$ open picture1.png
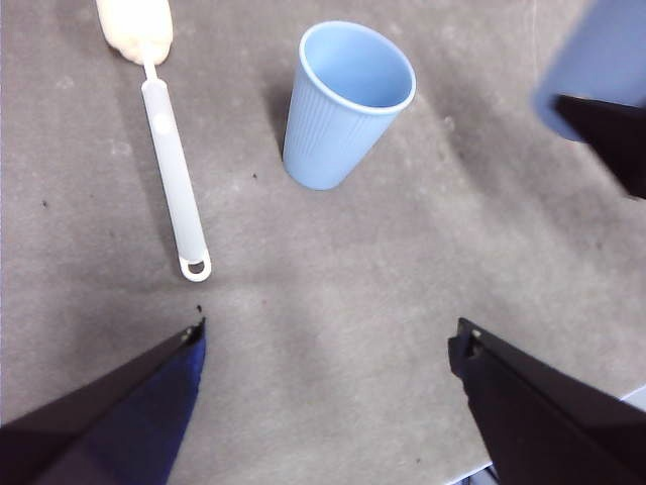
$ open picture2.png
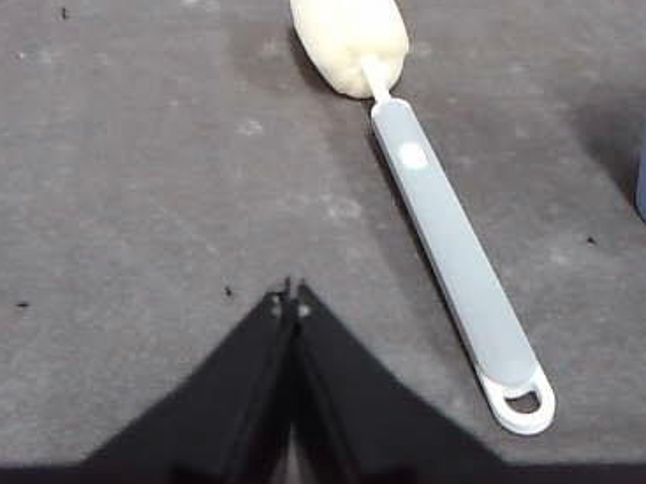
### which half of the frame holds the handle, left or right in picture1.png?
left

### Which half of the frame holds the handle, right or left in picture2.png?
right

